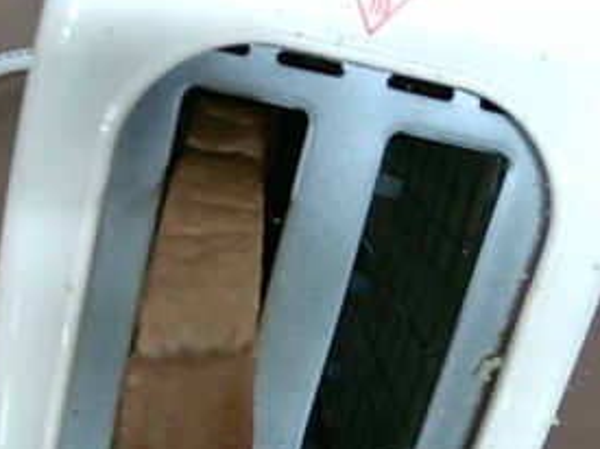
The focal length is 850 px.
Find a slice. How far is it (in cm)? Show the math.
Position in the image: (199, 386)
Edge pixels: (115, 432), (252, 444)
Size in pixels = √((252 − 115)² + (444 − 432)²) = 138 px
Physical size ≈ 2.0 cm
Depth = focal length × physical size ÷ size in pixels = 850 × 2.0 ÷ 138 = 12.3 cm
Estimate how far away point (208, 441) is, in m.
0.124
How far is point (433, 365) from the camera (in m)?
0.186
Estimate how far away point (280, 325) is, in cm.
18.0
